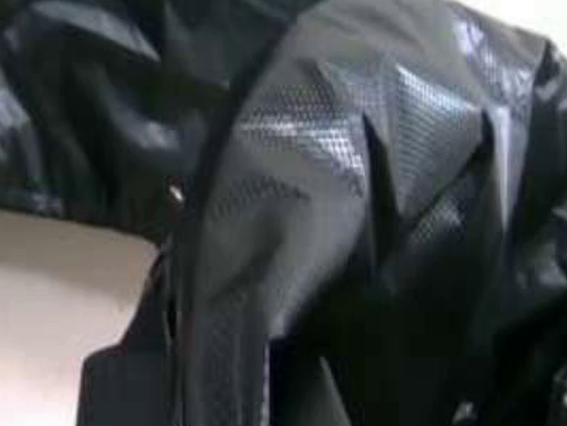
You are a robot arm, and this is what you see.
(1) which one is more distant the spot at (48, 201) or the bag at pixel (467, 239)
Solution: the spot at (48, 201)
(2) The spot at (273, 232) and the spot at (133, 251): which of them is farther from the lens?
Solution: the spot at (133, 251)
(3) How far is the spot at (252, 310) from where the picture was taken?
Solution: 11.6cm
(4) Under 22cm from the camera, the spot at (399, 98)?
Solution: yep
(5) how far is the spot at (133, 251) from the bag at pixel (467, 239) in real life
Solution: 30.3cm
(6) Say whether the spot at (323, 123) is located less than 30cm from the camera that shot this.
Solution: yep
